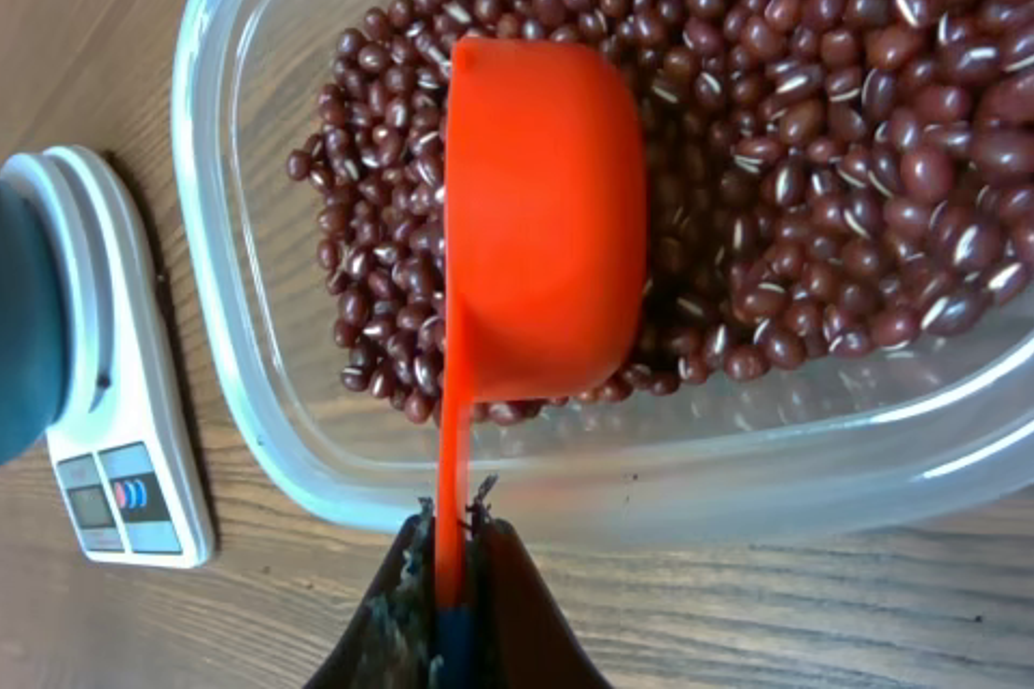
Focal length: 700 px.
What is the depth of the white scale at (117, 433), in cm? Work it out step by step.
Actual size ≈ 21.3 cm
Edges: (53, 148), (147, 564)
Apparent size = sqrt((147 - 53)^2 + (564 - 148)^2) = 426 px
Depth = focal length * actual size / apparent size = 700 * 21.3 / 426 = 35.0 cm
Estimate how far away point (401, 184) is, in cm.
14.1
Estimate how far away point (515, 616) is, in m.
0.065
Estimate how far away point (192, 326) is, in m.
0.321
